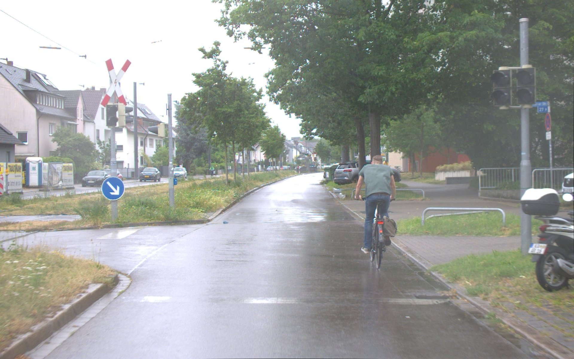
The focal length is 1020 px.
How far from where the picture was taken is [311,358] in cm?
836

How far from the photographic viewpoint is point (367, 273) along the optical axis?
49.1 ft

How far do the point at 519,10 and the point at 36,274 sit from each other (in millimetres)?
34019

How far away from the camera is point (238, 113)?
2009 inches

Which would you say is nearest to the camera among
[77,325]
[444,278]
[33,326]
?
[33,326]

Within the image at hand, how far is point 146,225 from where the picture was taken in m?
25.3

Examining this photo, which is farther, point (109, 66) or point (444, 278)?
point (109, 66)

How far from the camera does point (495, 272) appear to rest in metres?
14.0

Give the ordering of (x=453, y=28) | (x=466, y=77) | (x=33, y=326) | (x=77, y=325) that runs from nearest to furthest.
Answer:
(x=33, y=326)
(x=77, y=325)
(x=453, y=28)
(x=466, y=77)

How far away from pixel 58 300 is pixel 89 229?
14.6 meters

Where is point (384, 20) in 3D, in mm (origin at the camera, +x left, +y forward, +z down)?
(-4337, 44716, -6749)

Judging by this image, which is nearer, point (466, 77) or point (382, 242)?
point (382, 242)

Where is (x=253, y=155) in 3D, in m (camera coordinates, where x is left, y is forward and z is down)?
(2.08, 66.91, -1.33)

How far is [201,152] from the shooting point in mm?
26354

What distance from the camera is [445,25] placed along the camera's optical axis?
1628 inches

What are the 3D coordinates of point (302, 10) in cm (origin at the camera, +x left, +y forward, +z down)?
(-80, 4608, -740)

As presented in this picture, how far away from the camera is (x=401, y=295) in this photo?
15.1 meters

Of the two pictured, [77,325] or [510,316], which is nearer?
[77,325]

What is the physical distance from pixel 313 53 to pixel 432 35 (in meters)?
8.13

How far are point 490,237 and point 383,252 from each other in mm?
5809

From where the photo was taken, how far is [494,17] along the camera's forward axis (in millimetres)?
38975

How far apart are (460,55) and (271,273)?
32817mm

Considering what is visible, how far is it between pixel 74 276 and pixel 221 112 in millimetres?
39299
